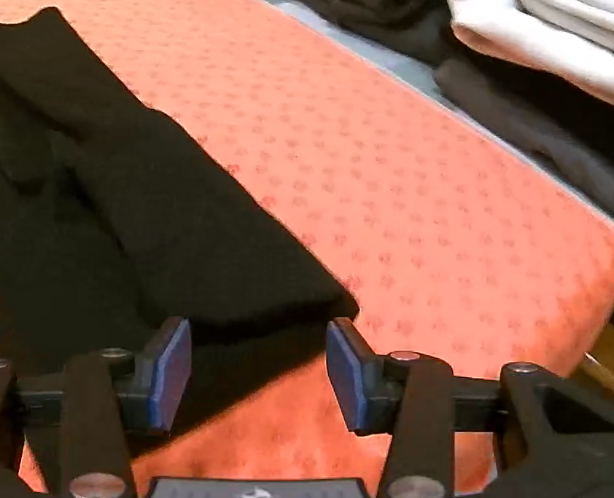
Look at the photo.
Q: Tell me the distance from the camera to the spot at pixel (253, 363). No need to be exact.
A: 28 cm
Q: How much more depth does the spot at pixel (377, 33) have than the spot at pixel (404, 204)? No need to be exact.
A: 17 cm
Q: The spot at pixel (402, 448) is how far from the camera? No need to be exact.
A: 7 cm
Q: Camera-wise, the spot at pixel (254, 38) or the spot at pixel (262, 178), which is closer?
A: The spot at pixel (262, 178)
Q: The spot at pixel (605, 385) — depth? No need to be exact.
A: 71 cm
